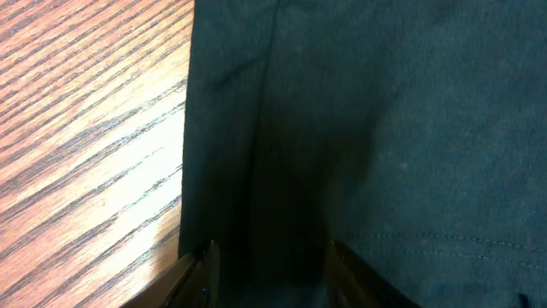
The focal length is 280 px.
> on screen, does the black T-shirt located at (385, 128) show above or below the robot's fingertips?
Above.
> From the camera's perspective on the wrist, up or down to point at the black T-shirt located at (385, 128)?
Up.
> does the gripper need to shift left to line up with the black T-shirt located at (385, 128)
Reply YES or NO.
NO.
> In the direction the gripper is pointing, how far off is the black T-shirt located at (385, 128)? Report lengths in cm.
2.1 centimeters.
